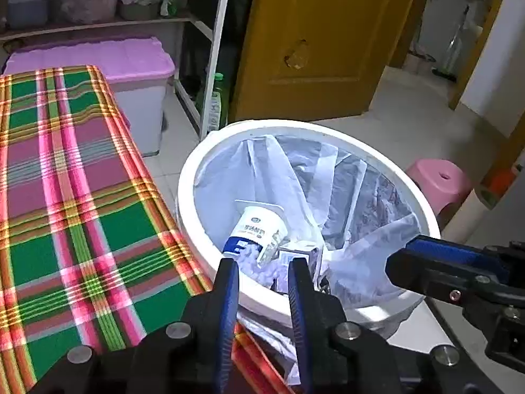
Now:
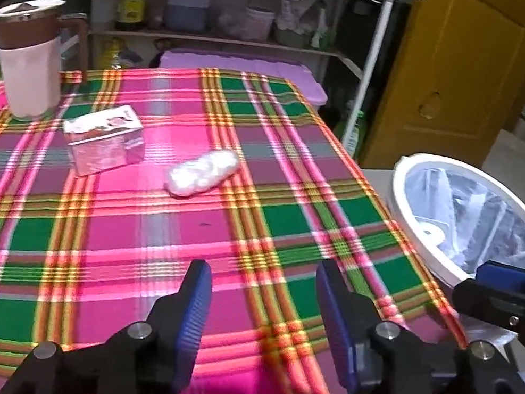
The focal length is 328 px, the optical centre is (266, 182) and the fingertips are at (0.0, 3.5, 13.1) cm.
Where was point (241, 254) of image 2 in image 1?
out of view
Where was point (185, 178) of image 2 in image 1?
out of view
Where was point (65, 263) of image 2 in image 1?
out of view
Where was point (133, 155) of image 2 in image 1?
out of view
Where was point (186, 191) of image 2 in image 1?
out of view
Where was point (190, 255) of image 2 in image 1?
out of view
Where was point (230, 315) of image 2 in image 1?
out of view
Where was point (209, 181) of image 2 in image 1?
out of view
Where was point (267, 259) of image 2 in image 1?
[10, 316]
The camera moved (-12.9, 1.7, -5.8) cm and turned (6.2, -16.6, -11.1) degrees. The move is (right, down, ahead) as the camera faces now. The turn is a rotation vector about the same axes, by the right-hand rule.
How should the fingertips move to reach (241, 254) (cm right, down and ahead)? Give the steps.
In image 1: out of view, so can't triangulate
Depth by eye ≈ 23.4 cm
Right of the camera ≈ -1.8 cm
Down from the camera ≈ 5.3 cm
From the fingertips = (right, down, depth) - fingertips = (-1.8, 5.3, 23.4) - (0.0, 3.5, 13.1) = (-1.8, 1.8, 10.3) cm
Would closing now pinch that exact spot? no
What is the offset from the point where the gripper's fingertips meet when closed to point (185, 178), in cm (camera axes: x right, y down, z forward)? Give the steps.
In image 1: out of view, so can't triangulate
Depth by eye ≈ 25.8 cm
Right of the camera = (x - centre x) · depth / focal length = (185 - 266) · 25.8 / 328 = -6.4 cm
Down from the camera = (y - centre y) · depth / focal length = (178 - 182) · 25.8 / 328 = -0.3 cm
From the fingertips = (right, down, depth) - fingertips = (-6.4, -0.3, 25.8) - (0.0, 3.5, 13.1) = (-6.4, -3.8, 12.7) cm
Would closing now pinch that exact spot? no
